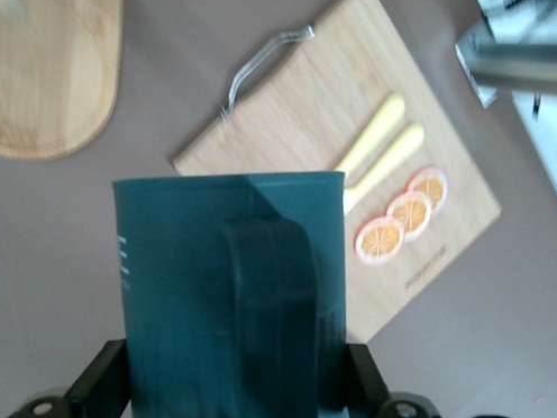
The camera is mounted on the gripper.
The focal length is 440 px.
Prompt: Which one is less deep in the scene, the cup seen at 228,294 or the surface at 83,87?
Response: The cup seen at 228,294

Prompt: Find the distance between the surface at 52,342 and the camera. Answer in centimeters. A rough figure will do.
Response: 41 cm

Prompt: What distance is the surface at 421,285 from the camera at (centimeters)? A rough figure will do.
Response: 54 cm

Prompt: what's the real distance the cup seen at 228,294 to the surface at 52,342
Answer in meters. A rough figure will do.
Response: 0.38 m

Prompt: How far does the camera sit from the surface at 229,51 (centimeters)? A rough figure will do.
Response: 38 cm

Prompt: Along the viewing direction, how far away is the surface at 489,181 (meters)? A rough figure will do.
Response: 0.54 m

